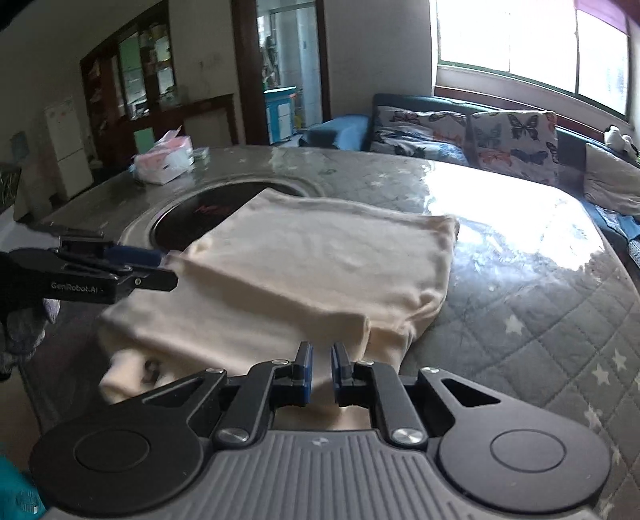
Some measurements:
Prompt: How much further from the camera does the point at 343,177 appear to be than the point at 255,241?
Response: about 0.153 metres

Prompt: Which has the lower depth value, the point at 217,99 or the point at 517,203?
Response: the point at 517,203

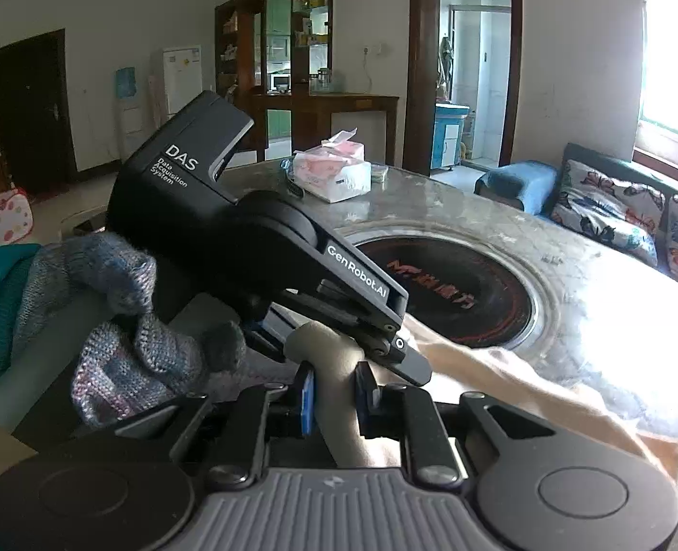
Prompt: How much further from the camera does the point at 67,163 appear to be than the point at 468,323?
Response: about 2.919 metres

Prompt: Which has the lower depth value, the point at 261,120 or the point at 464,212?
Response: the point at 464,212

